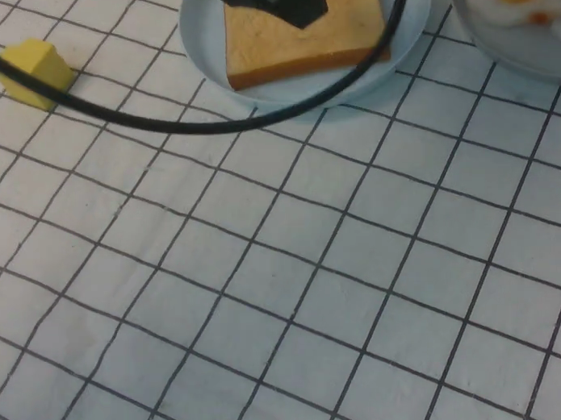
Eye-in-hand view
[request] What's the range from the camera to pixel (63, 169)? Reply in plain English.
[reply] Somewhere near 536 millimeters.
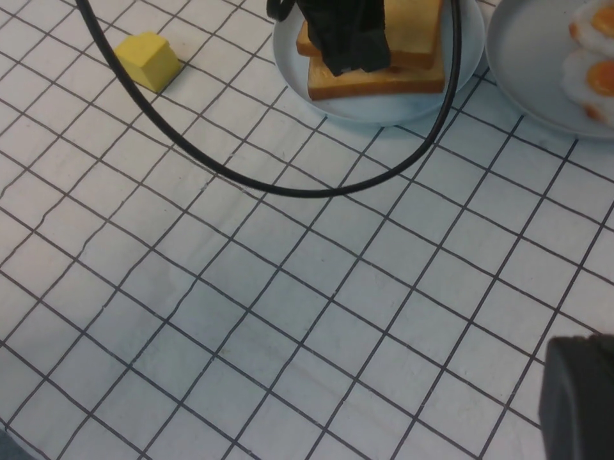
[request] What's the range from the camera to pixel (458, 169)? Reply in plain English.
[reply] Somewhere near 470 millimeters.
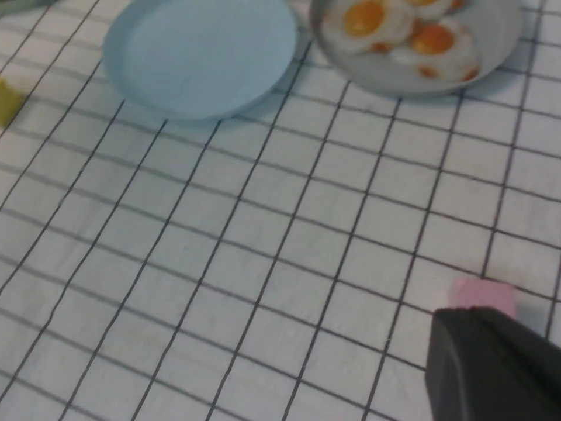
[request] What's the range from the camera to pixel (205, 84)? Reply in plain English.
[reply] Somewhere near 502 millimeters.
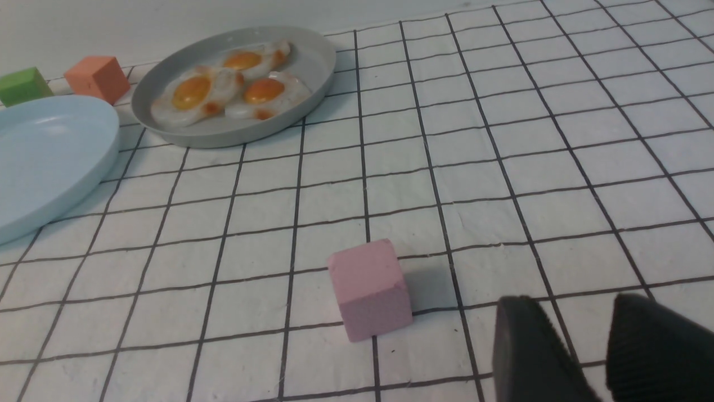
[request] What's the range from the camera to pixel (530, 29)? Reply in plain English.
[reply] Somewhere near 485 millimeters.
